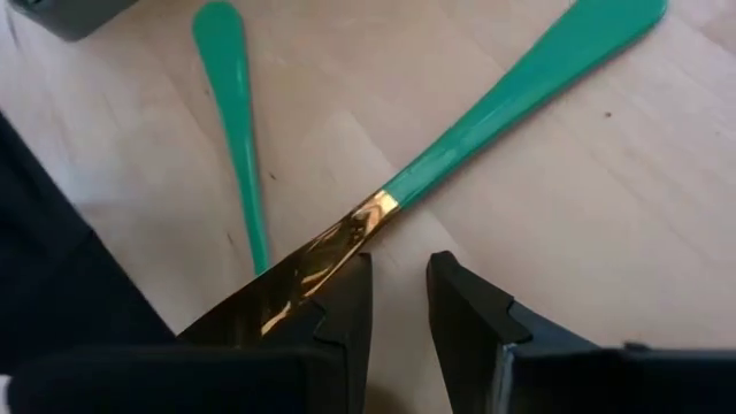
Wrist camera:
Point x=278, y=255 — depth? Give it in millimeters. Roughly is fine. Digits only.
116
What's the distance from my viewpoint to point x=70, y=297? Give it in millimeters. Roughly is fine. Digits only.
71
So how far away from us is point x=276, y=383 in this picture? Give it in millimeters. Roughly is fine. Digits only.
33
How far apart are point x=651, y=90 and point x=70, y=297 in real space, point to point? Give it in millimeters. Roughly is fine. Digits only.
150
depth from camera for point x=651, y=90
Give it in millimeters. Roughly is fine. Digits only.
104
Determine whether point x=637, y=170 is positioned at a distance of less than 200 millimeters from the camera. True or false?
True.
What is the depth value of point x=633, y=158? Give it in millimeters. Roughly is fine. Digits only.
101
